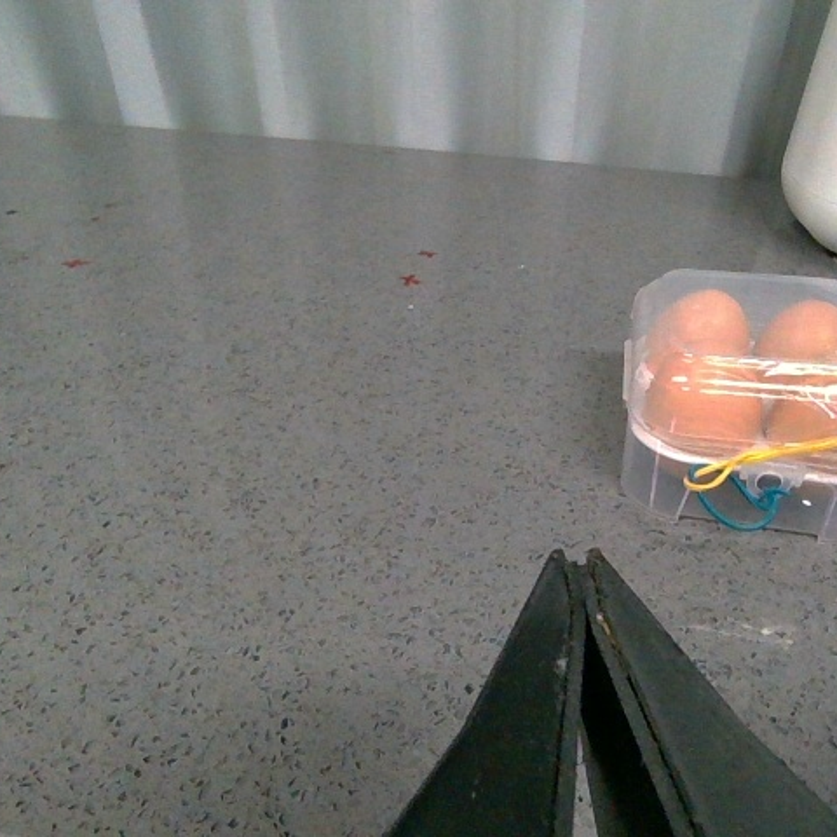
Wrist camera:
What's the grasp width for the egg at (703, 405) (cm)? Just the number. 4.1
Tell me the distance between the camera and the box. Measure in cm. Just the number. 24.2
